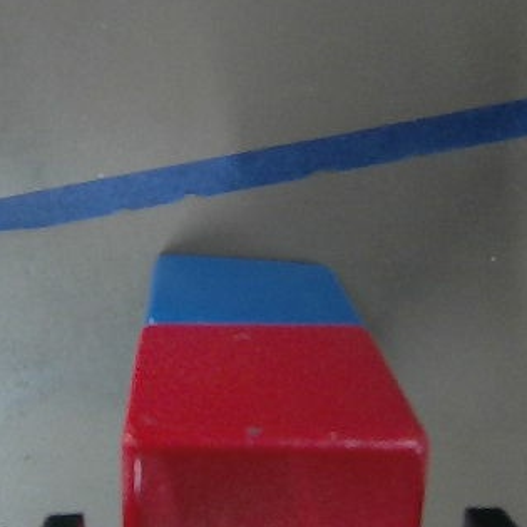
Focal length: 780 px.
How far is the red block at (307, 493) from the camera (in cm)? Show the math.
Real size ≈ 4.7 cm
Edges: (124, 493), (422, 493)
Apparent size = 422 - 124 = 298 px
Depth = focal length · real size / apparent size = 780 · 4.7 / 298 = 12.3 cm
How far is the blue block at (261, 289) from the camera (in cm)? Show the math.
Real size ≈ 4.7 cm
Edges: (153, 289), (342, 289)
Apparent size = 342 - 153 = 189 px
Depth = focal length · real size / apparent size = 780 · 4.7 / 189 = 19.4 cm
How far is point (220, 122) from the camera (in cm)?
20.3
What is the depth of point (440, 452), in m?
0.233
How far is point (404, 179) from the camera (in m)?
0.208
